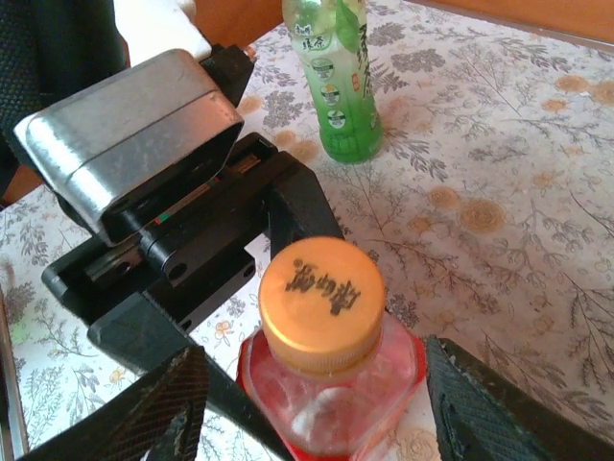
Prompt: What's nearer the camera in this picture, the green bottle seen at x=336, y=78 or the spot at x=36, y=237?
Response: the green bottle seen at x=336, y=78

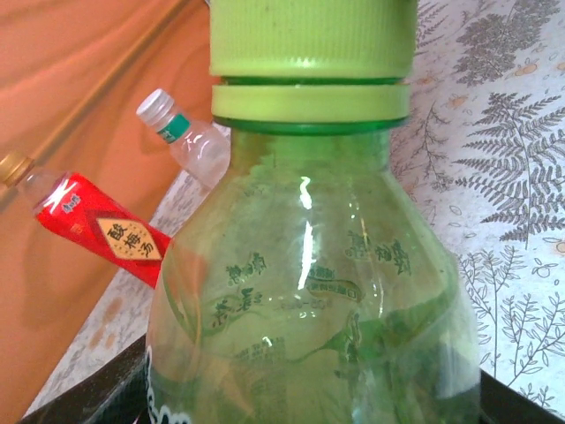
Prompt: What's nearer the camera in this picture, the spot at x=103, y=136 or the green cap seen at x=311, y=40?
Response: the green cap seen at x=311, y=40

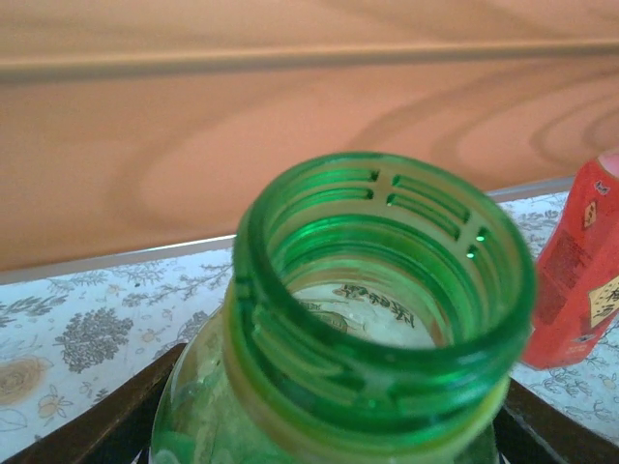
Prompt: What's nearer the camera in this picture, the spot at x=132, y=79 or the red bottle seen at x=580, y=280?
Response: the red bottle seen at x=580, y=280

